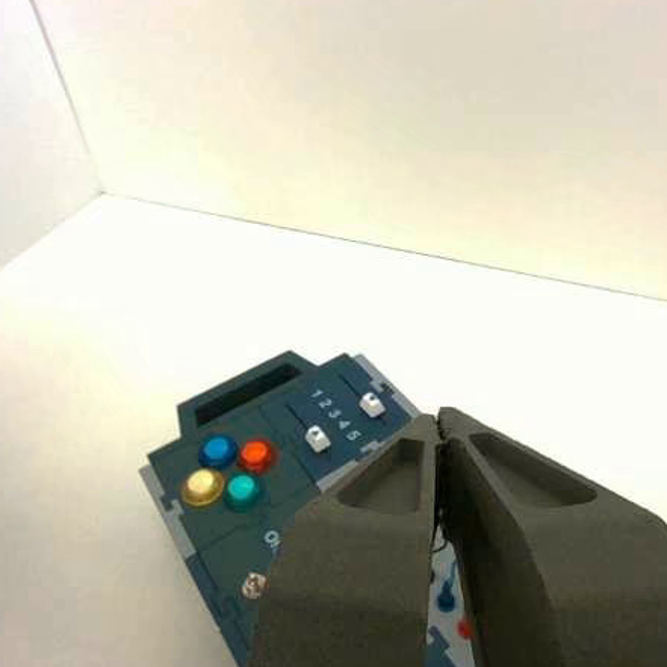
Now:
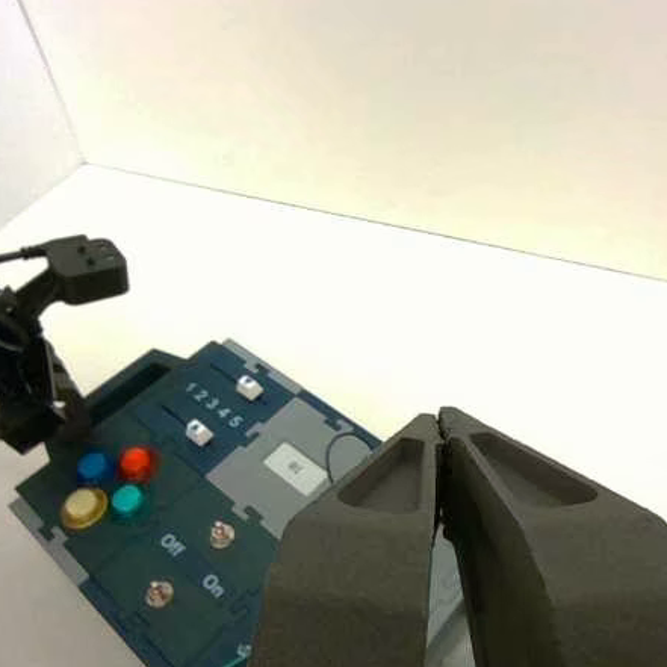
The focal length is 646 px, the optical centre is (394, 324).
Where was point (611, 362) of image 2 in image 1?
[607, 374]
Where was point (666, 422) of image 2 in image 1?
[660, 431]
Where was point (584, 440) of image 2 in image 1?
[581, 448]
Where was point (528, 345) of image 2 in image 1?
[527, 359]
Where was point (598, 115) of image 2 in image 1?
[590, 140]
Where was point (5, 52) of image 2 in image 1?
[31, 84]
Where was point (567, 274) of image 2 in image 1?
[565, 293]
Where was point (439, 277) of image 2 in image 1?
[441, 295]
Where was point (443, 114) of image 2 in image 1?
[445, 140]
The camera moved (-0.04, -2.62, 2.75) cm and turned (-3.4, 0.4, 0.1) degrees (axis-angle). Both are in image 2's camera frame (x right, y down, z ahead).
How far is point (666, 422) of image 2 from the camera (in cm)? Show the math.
In image 1: (660, 431)
Lens distortion: small
With the camera's turn undone = (660, 431) rotated by (3.4, -0.4, -0.1) degrees = (653, 391)
Disparity in y = 391 - 422 = -31 px
Pixels from centre = 391 - 324 = 67 px
Depth = (focal length × move down - pixels from centre × move ahead) / disparity = (646 × (-2.62) - 67 × 2.75) / (-31) = (-1692.52 - 184.25) / (-31) = -1876.77 / (-31) = 60.5 cm
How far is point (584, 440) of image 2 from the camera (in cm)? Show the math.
In image 1: (581, 448)
Lens distortion: small
With the camera's turn undone = (581, 448) rotated by (3.4, -0.4, -0.1) degrees = (575, 408)
Disparity in y = 408 - 440 = -32 px
Pixels from centre = 408 - 324 = 84 px
Depth = (focal length × move down - pixels from centre × move ahead) / disparity = (646 × (-2.62) - 84 × 2.75) / (-32) = (-1692.52 - 231) / (-32) = -1923.52 / (-32) = 60.1 cm
